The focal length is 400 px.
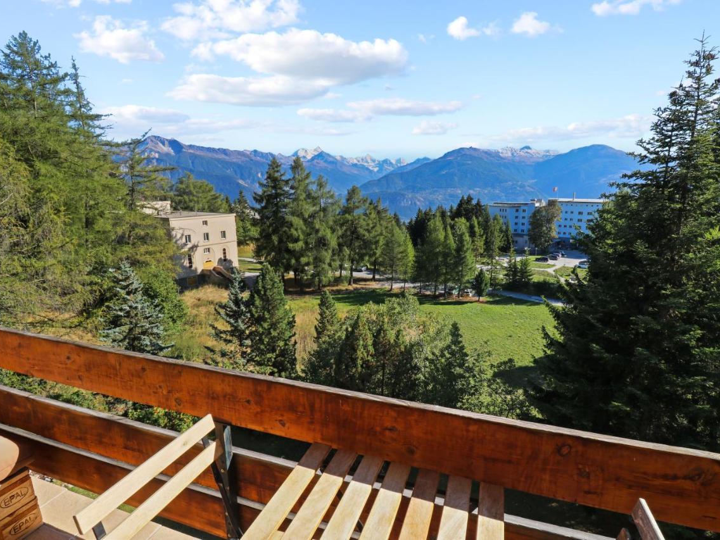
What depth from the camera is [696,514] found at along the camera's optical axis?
53.8 inches

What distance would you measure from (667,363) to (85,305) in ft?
70.2

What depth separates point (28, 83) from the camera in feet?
66.3

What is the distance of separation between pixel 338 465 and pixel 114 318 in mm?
15991

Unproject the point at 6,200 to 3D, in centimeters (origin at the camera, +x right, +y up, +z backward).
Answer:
(-1129, 221, -1336)

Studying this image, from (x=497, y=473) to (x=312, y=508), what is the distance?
72 centimetres

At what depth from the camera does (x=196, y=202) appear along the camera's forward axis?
56301 millimetres

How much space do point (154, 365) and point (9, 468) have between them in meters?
0.87

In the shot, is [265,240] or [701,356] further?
[265,240]

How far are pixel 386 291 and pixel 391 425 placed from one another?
127ft

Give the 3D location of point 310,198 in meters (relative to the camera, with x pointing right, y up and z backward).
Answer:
(-4.24, 6.21, -35.23)

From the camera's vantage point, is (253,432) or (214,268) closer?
(253,432)

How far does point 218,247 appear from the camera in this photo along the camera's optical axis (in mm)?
35985

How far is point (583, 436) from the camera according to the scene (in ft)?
4.65

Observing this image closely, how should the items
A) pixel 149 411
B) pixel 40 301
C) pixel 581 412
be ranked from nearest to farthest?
pixel 581 412 < pixel 149 411 < pixel 40 301

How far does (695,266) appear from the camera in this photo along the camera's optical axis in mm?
7773

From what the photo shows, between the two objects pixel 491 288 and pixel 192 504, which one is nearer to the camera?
pixel 192 504

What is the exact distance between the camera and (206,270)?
34.8 m

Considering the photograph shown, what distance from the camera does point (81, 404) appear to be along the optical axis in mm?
10698

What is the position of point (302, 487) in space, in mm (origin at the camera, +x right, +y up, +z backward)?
(-229, -873, -1629)

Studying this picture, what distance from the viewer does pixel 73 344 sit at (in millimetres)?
2299

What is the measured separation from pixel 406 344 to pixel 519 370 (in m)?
11.5

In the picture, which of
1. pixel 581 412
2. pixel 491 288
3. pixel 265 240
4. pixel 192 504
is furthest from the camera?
pixel 491 288
